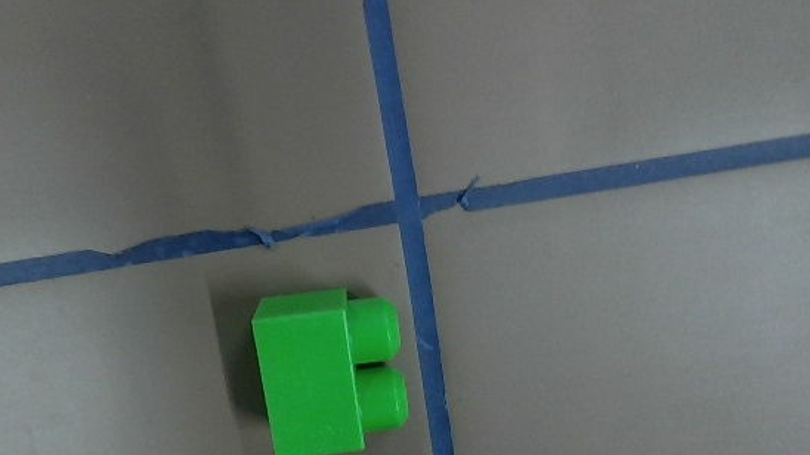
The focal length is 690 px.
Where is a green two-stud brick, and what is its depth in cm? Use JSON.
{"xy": [317, 375], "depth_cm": 27.4}
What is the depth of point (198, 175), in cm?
28.6
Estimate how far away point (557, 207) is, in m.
0.290
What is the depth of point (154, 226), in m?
0.292
